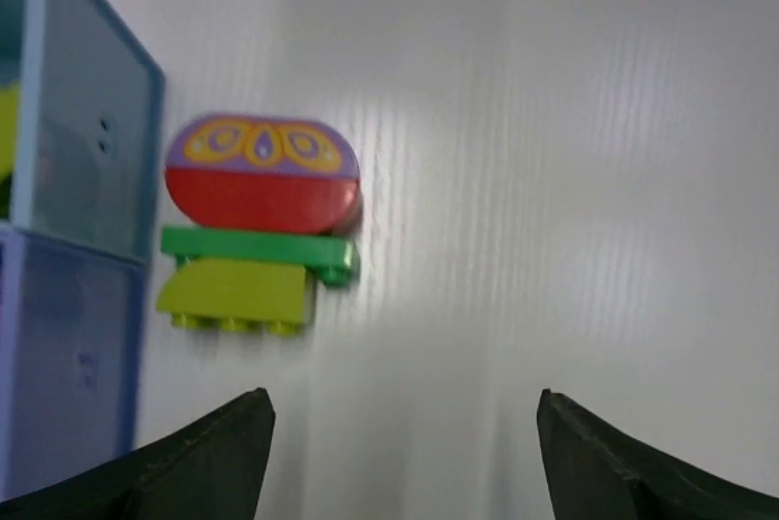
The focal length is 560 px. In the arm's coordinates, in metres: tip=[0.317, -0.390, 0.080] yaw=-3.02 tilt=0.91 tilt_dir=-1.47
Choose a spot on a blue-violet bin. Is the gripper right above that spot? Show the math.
Blue-violet bin: at (67, 366)
Spot straight below the gripper: (405, 393)
Error right in the image ≈ -0.096 m
Error up in the image ≈ 0.011 m
Image right, in the arm's axes = (cos(yaw), sin(yaw)) = (cos(-3.02), sin(-3.02)) = (-0.993, -0.121)
Image up, in the arm's axes = (-sin(yaw), cos(yaw)) = (0.121, -0.993)
Move = error right × image right + error up × image up = -0.096 × (-0.993, -0.121) + 0.011 × (0.121, -0.993) = (0.097, 0.001) m
Goal = tip + move = (0.317, -0.390) + (0.097, 0.001) = (0.414, -0.389) m
Distance to move = √(0.097² + 0.001²) = 0.097 m
Lined up (within 0.02 m)? 0.097 ≥ 0.02, so no
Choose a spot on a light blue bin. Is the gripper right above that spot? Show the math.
Light blue bin: at (89, 138)
Spot straight below the gripper: (405, 393)
Error right in the image ≈ -0.092 m
Error up in the image ≈ 0.078 m
Image right, in the arm's axes = (cos(yaw), sin(yaw)) = (cos(-3.02), sin(-3.02)) = (-0.993, -0.121)
Image up, in the arm's axes = (-sin(yaw), cos(yaw)) = (0.121, -0.993)
Move = error right × image right + error up × image up = -0.092 × (-0.993, -0.121) + 0.078 × (0.121, -0.993) = (0.101, -0.066) m
Goal = tip + move = (0.317, -0.390) + (0.101, -0.066) = (0.418, -0.456) m
Distance to move = √(0.101² + (-0.066)²) = 0.121 m
Lined up (within 0.02 m)? 0.121 ≥ 0.02, so no
